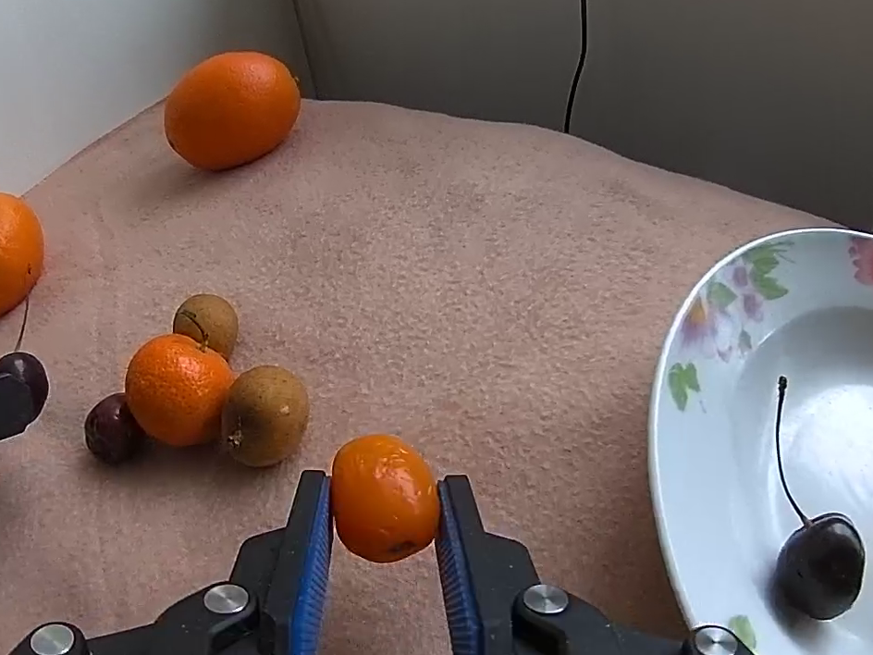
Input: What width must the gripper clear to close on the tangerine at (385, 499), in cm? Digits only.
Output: 2.2
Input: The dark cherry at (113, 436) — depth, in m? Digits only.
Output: 0.171
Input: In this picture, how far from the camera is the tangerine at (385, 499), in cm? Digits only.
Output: 11.0
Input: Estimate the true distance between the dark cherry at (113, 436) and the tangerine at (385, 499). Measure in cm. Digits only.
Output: 10.7
